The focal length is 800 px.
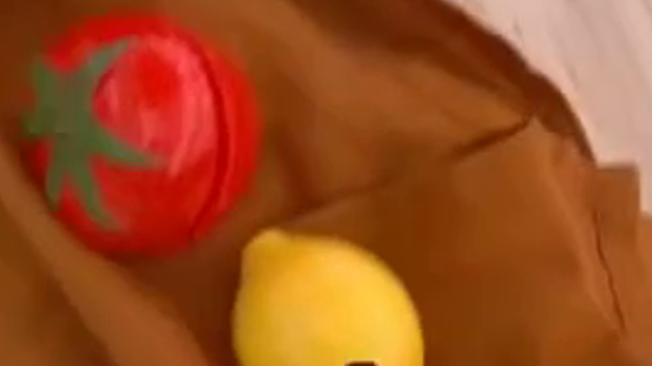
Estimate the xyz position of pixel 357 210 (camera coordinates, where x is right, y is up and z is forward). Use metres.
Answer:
(0.009, -0.008, 0.215)

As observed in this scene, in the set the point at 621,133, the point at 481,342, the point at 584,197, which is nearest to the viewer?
the point at 481,342

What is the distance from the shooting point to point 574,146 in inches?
9.65

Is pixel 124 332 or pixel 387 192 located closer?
pixel 124 332

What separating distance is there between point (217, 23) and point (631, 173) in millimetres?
130

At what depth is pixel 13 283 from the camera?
7.52 inches

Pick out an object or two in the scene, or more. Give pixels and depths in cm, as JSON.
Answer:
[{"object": "tomato", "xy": [141, 131], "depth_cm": 17.3}, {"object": "lemon", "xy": [326, 320], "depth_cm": 17.6}]

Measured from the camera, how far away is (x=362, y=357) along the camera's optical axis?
0.577ft

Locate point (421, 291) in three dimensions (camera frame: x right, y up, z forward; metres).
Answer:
(0.025, -0.029, 0.208)

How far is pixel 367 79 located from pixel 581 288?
0.274ft

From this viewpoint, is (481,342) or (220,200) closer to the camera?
(220,200)

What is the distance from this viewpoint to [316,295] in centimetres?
17.8

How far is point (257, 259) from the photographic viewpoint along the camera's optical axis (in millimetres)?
190

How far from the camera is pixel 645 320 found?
0.23 m

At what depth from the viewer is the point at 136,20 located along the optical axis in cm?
18.6

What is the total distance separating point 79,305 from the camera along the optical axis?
0.18 m

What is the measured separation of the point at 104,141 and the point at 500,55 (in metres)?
0.13

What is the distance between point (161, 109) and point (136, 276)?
0.04m
